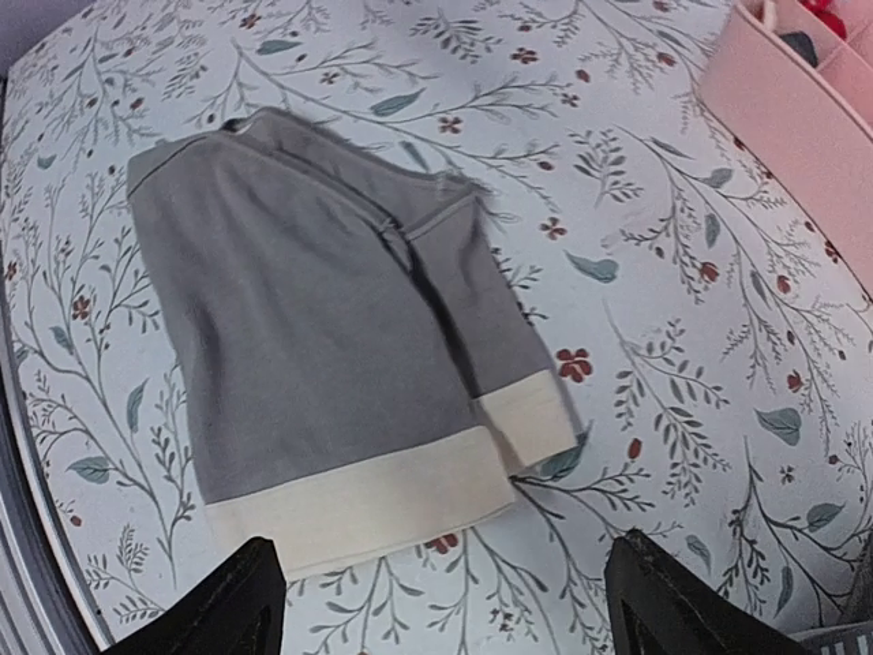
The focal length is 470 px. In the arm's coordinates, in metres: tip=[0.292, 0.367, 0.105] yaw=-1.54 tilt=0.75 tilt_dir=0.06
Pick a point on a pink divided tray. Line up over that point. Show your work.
Pink divided tray: pixel (805, 116)
Going straight down, the gripper lands at: (451, 522)
Gap right in the picture ≈ 0.201 m
Gap up in the picture ≈ 0.178 m
Picture right, in the arm's axes = (cos(yaw), sin(yaw)) = (cos(-1.54), sin(-1.54)) = (0.031, -1.000)
Picture up, in the arm's axes = (-sin(yaw), cos(yaw)) = (1.000, 0.031)
Move = gap right * picture right + gap up * picture up = 0.201 * (0.031, -1.000) + 0.178 * (1.000, 0.031) = (0.184, -0.195) m
Goal = tip + move = (0.292, 0.367) + (0.184, -0.195) = (0.476, 0.172) m
Distance to move = sqrt(0.184^2 + (-0.195)^2) = 0.268 m
Lined up to begin with (within 0.02 m)? 0.268 >= 0.02, so no
